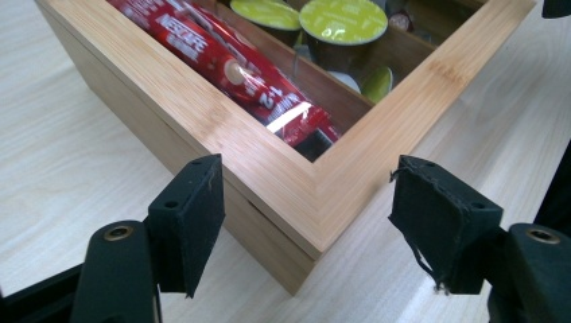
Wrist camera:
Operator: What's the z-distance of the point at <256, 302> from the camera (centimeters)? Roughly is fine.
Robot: 16
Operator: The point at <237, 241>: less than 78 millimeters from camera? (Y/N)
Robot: N
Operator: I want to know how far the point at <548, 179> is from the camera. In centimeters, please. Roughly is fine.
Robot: 22
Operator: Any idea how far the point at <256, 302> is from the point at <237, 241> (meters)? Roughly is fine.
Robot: 0.04
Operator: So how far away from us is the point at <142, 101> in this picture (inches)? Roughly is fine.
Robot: 5
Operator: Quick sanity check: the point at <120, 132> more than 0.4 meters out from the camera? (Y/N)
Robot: N
